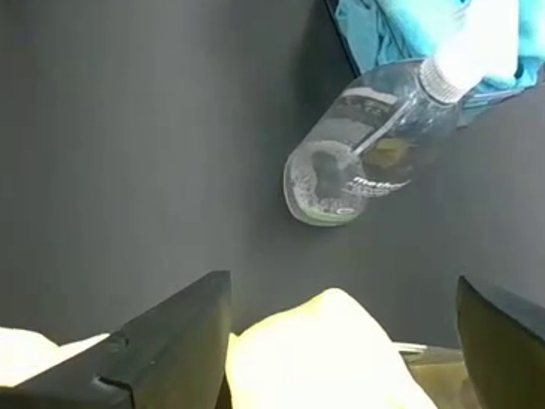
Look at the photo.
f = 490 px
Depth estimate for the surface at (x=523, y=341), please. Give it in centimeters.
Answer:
About 7.7 cm.
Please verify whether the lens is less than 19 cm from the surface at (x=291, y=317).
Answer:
no
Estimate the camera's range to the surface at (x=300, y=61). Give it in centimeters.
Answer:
The surface at (x=300, y=61) sits about 52.5 cm away.
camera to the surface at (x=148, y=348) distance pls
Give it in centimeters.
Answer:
Looks like 6.9 cm.
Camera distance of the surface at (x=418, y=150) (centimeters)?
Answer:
It's roughly 33.3 cm from the lens.
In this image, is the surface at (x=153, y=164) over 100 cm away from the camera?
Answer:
no
